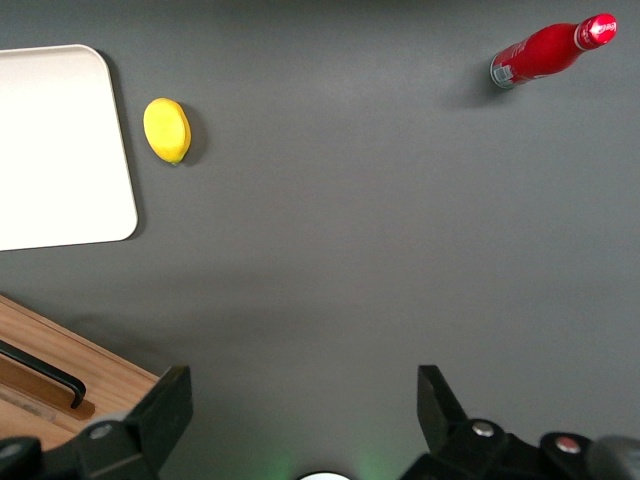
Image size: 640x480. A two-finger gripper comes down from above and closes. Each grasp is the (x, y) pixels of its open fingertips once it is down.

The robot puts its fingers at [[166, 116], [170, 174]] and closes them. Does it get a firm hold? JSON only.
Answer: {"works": false, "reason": "finger_hits_object"}

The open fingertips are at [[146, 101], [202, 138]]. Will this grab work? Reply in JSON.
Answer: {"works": true}

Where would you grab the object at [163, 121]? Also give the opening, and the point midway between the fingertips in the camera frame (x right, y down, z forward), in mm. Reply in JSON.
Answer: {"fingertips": [[143, 143], [203, 127]], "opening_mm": 88, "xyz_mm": [-212, -147, 537]}

